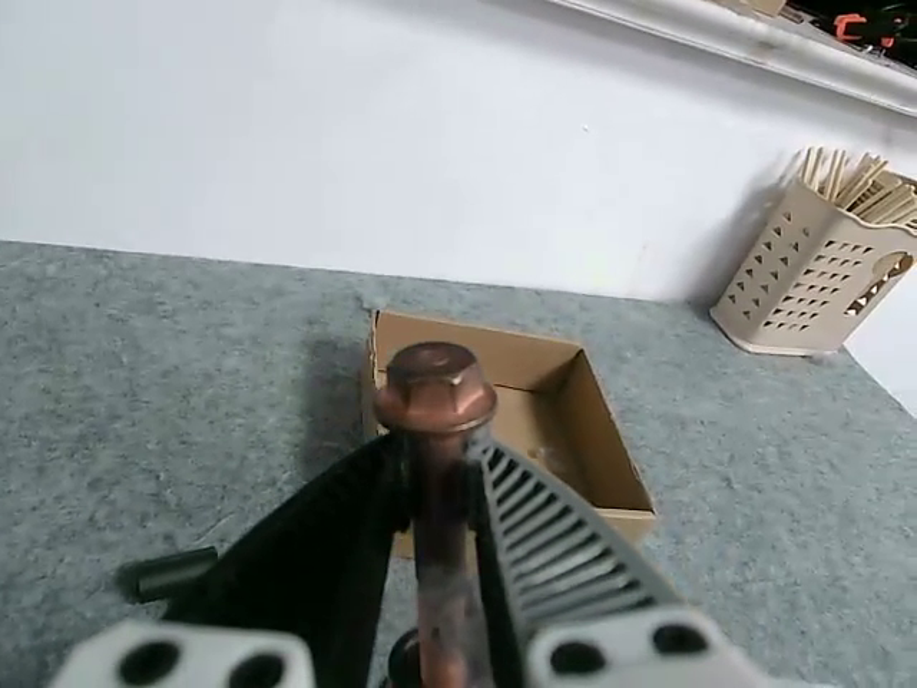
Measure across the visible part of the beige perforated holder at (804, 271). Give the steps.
Real size: about 15.5 cm
Edges: (769, 353), (856, 216)
Size in the image = sqrt((856 - 769)^2 + (353 - 216)^2) = 162 px
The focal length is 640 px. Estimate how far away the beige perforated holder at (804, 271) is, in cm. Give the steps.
Distance from the camera = focal length * real size / size in the image = 640 * 15.5 / 162 = 61.2 cm
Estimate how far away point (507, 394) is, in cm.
47.6
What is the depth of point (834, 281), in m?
0.594
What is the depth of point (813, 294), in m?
0.601
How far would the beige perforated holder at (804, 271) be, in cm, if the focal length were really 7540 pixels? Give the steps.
Distance from the camera = focal length * real size / size in the image = 7540 * 15.5 / 162 = 721.4 cm
